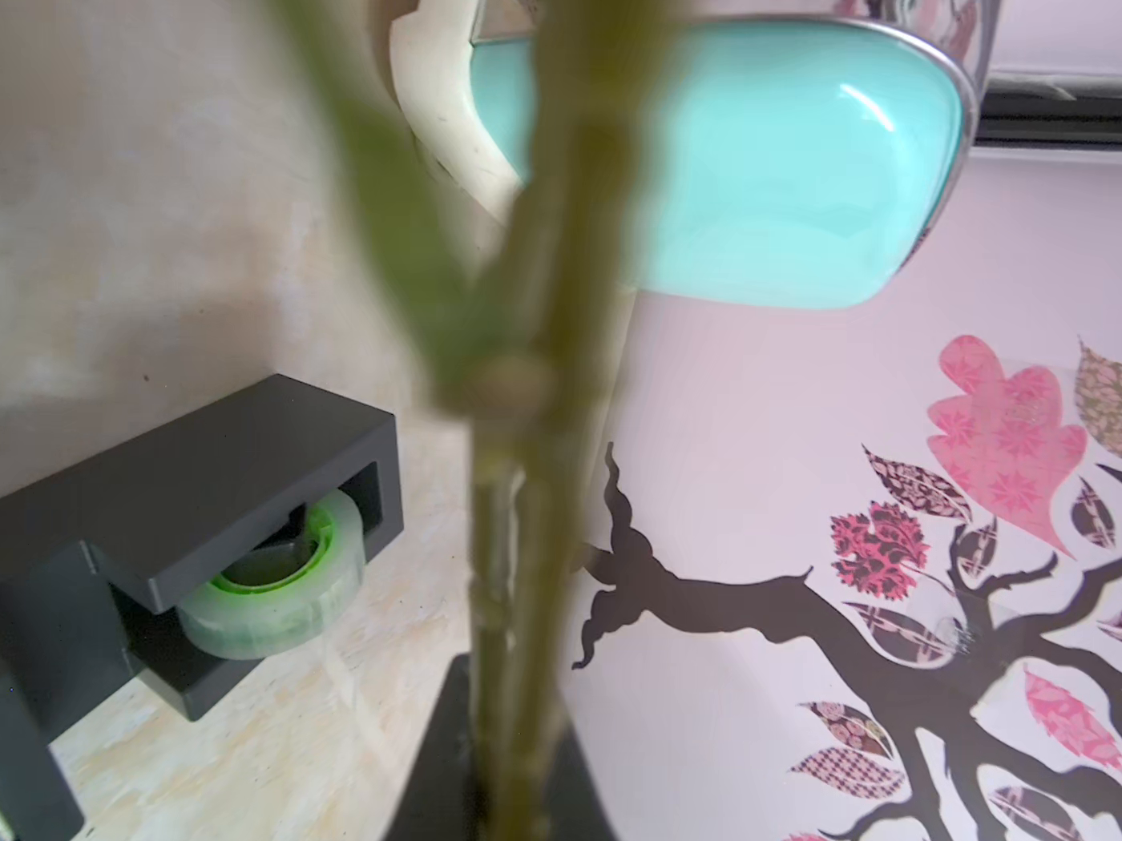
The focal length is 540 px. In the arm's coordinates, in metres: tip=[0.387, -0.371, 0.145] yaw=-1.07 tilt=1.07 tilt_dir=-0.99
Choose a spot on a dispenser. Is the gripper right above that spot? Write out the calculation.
Dispenser: at (116, 586)
Spot straight below the gripper: (230, 552)
Offset right in the image ≈ -0.016 m
Offset up in the image ≈ -0.006 m
Image right, in the arm's axes = (cos(yaw), sin(yaw)) = (cos(-1.07), sin(-1.07)) = (0.480, -0.877)
Image up, in the arm's axes = (-sin(yaw), cos(yaw)) = (0.877, 0.480)
Move = offset right × image right + offset up × image up = -0.016 × (0.480, -0.877) + (-0.006) × (0.877, 0.480) = (-0.013, 0.011) m
Target = tip + move = (0.387, -0.371) + (-0.013, 0.011) = (0.374, -0.360) m
Distance to move = √((-0.013)² + 0.011²) = 0.017 m
Lined up (within 0.02 m)? 0.017 < 0.02, so yes
